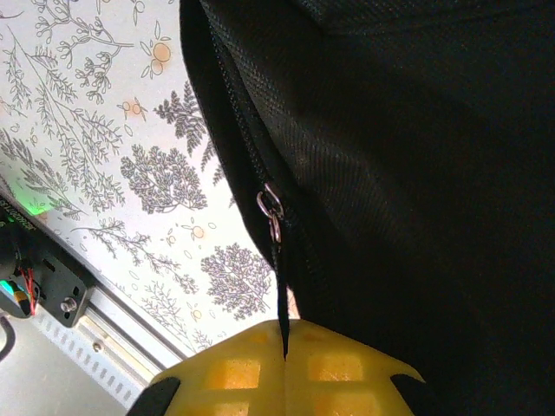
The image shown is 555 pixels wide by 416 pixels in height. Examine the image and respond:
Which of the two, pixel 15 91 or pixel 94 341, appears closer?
pixel 15 91

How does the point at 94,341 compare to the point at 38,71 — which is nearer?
the point at 38,71

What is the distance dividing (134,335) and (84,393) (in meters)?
0.131

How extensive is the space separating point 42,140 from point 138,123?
0.342 ft

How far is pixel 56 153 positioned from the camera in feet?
0.898

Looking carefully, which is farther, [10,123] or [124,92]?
[10,123]

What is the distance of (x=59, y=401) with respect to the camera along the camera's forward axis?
15.23 inches

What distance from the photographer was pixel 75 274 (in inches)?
11.65

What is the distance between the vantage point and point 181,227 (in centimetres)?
25.0

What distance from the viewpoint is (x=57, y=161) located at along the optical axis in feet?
0.905

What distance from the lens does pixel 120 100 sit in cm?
23.6

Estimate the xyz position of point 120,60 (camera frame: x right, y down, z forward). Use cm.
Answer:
(-10.7, -10.0, 22.6)

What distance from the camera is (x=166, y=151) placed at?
23.5 cm

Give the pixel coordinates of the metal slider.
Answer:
(272, 208)

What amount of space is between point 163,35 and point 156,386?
211 mm

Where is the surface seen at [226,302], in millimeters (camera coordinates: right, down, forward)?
(-40, 72, 256)

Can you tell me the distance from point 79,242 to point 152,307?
0.287ft

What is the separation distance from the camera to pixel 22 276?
1.043 feet
